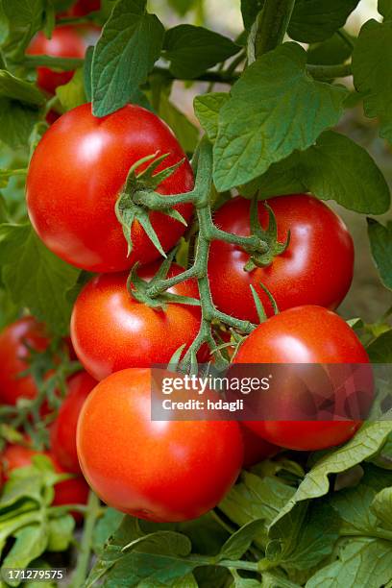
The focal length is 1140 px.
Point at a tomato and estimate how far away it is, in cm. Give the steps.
Pixel: (96, 186)
Edge pixels: (77, 265), (127, 106)
Size in the image = √((127 − 77)² + (265 − 106)²) = 167 px
Actual size ≈ 7.4 cm
Distance from the camera = focal length × actual size ÷ size in the image = 1140 × 7.4 ÷ 167 = 50.5 cm
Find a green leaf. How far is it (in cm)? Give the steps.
Pixel: (272, 116)
Edge pixels: (214, 180), (308, 76)
Size in the image = √((308 − 214)² + (180 − 76)²) = 140 px
Actual size ≈ 5.9 cm
Distance from the camera = focal length × actual size ÷ size in the image = 1140 × 5.9 ÷ 140 = 48.0 cm
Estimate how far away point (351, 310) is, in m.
0.700
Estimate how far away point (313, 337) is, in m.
0.471
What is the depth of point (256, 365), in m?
0.477
